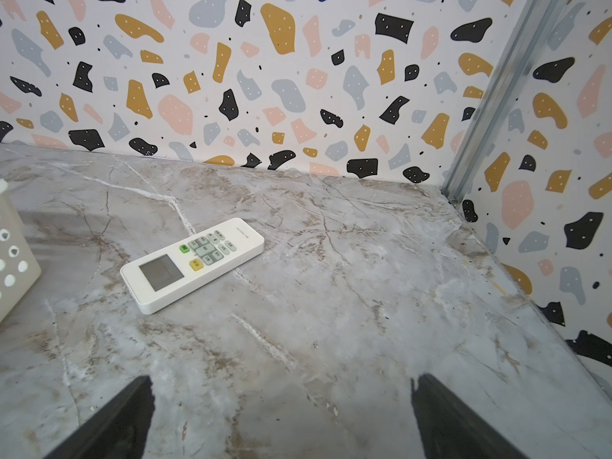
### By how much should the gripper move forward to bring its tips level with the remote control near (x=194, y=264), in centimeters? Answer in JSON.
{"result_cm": 15.0}

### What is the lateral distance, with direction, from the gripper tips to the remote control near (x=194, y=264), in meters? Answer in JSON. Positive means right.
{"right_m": -0.081}

